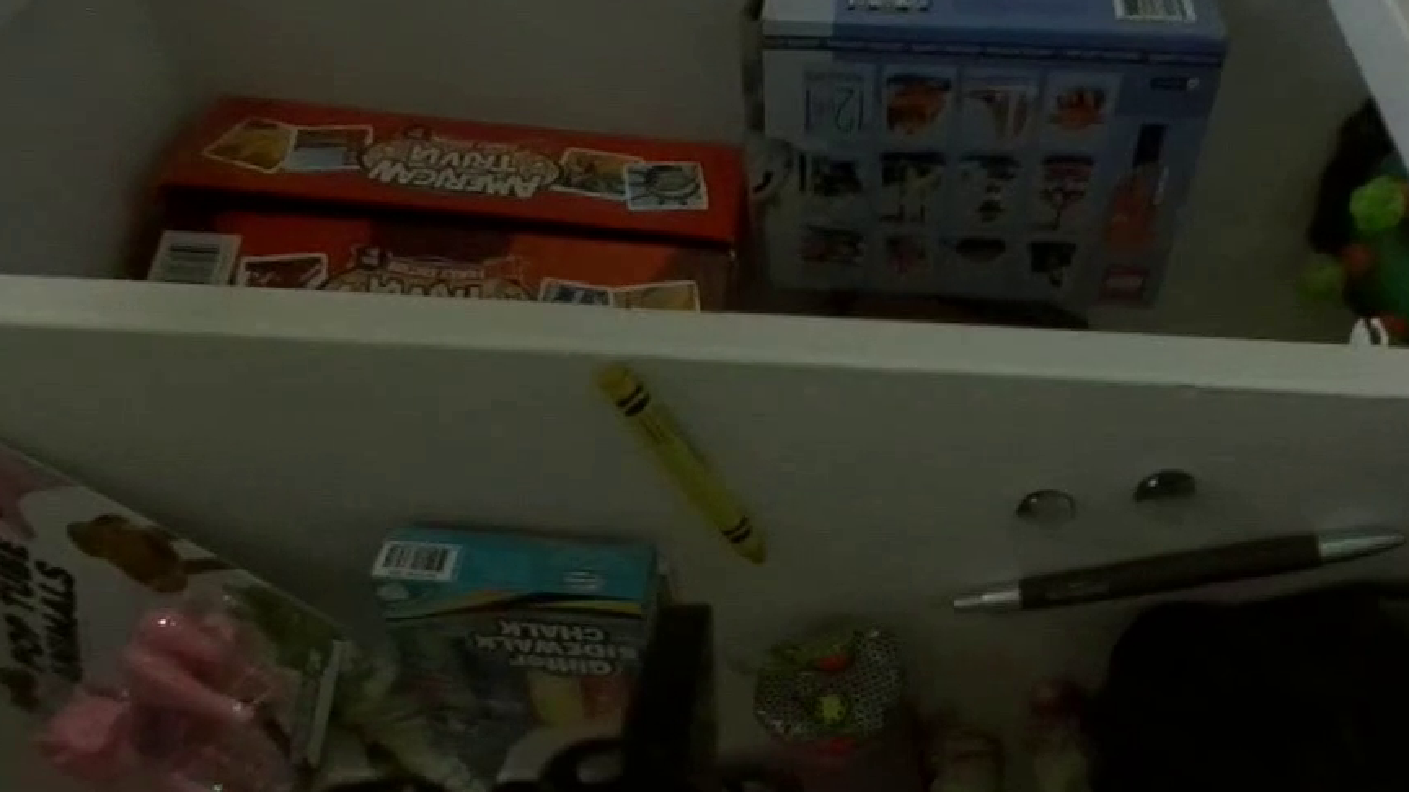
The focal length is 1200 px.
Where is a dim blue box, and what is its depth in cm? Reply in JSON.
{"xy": [989, 90], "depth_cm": 49.7}
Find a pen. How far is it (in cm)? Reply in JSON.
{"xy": [1279, 554], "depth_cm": 36.0}
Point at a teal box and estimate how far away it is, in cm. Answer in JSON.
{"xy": [517, 608], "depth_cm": 36.8}
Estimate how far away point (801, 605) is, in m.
0.405
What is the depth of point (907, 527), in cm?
37.2
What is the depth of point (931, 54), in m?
0.488
